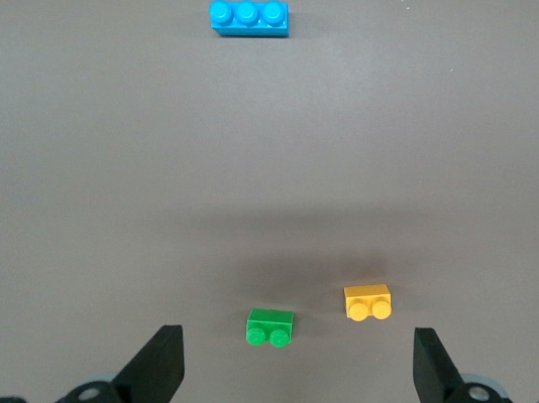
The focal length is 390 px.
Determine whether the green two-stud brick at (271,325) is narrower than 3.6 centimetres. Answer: No.
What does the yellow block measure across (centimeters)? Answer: 6.4
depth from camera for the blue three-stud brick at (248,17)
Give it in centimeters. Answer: 47.2
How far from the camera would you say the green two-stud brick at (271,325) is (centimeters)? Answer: 54.2
